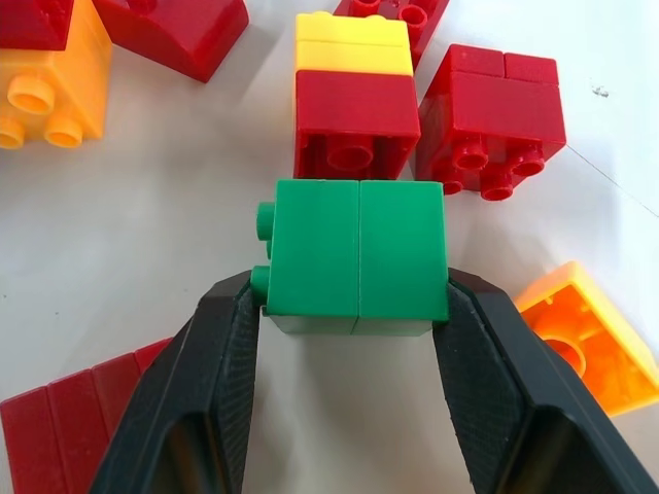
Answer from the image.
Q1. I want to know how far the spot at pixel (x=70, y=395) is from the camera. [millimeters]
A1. Around 85 mm

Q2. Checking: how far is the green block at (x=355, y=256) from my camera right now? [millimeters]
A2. Around 84 mm

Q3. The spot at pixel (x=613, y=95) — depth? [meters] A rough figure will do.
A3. Around 0.15 m

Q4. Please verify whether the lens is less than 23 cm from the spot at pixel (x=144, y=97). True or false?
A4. True

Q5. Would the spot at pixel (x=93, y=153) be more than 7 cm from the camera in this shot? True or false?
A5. True

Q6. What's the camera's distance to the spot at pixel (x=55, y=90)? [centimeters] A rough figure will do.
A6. Around 10 cm

